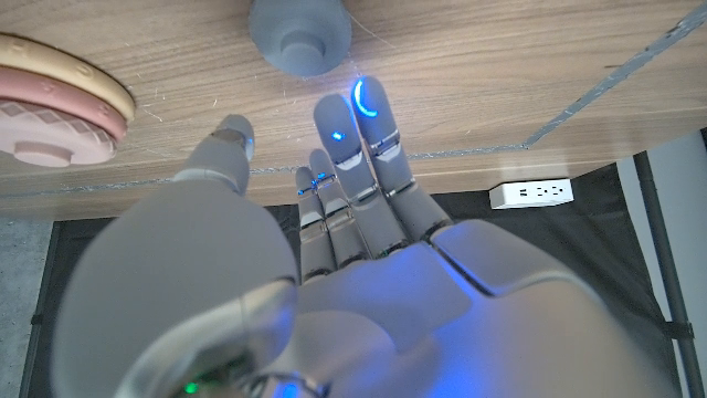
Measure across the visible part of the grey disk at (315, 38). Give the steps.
Real span ≈ 5.9 cm
Endpoints: (251, 38), (351, 38)
Span in the image = 351 - 251 = 100 px
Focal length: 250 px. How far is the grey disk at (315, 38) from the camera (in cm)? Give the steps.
Depth = focal length * real span / span in the image = 250 * 5.9 / 100 = 14.8 cm
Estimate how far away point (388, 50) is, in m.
0.178
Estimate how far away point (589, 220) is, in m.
0.535
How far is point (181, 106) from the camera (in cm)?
23.2
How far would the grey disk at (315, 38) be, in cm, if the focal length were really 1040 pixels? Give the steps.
Depth = focal length * real span / span in the image = 1040 * 5.9 / 100 = 61.4 cm
